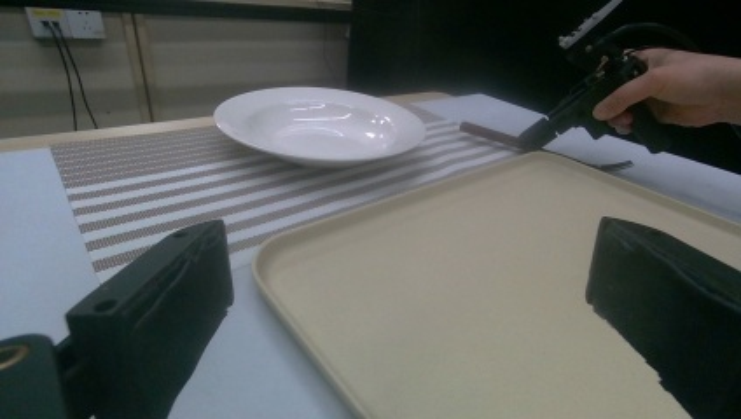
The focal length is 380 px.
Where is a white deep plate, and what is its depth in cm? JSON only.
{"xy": [320, 126], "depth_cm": 44.7}
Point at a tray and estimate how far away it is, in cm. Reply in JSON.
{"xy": [423, 288], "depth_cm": 23.6}
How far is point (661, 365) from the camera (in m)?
0.071
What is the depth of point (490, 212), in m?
0.328
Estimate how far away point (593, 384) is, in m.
0.189
